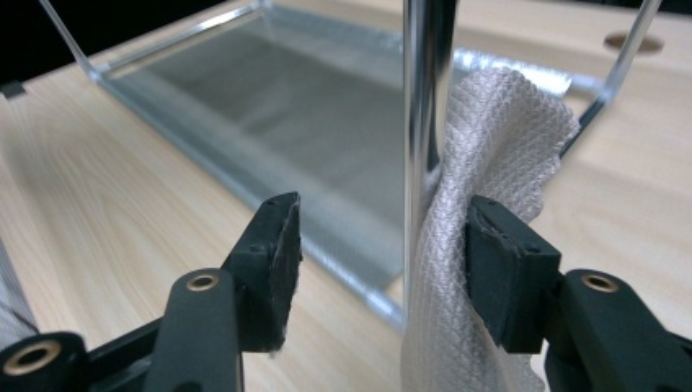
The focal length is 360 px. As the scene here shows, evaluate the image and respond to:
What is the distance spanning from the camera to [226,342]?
0.052 meters

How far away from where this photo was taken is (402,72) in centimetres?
36.2

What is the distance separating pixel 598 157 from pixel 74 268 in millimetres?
363

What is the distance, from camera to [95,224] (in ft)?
0.839

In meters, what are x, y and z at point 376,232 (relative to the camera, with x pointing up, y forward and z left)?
(-0.023, 0.223, -0.019)

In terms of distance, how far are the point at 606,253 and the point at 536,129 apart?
13.3cm

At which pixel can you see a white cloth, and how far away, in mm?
(480, 164), 95 mm

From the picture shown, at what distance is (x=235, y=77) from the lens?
39.4cm

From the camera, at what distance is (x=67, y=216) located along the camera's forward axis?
0.871ft

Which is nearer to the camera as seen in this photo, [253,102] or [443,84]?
[443,84]

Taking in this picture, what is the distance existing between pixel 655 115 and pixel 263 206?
12.84 inches

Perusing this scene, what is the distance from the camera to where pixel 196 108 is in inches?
13.99

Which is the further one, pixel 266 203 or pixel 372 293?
pixel 372 293

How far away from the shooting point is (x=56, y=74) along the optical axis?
1.493 feet

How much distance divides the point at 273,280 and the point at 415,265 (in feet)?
0.129

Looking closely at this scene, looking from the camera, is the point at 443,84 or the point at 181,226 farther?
the point at 181,226

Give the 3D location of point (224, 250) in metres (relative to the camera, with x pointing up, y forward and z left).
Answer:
(-0.035, 0.227, 0.077)

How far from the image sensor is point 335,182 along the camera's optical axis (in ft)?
0.849
